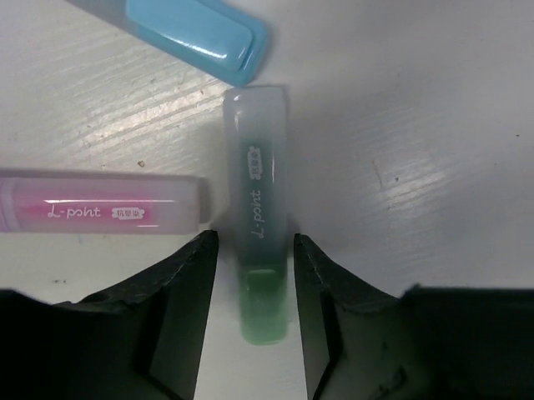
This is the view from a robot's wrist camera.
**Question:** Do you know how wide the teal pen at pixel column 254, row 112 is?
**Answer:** About 2.4 cm.

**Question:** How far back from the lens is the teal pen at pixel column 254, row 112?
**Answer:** About 12.9 cm.

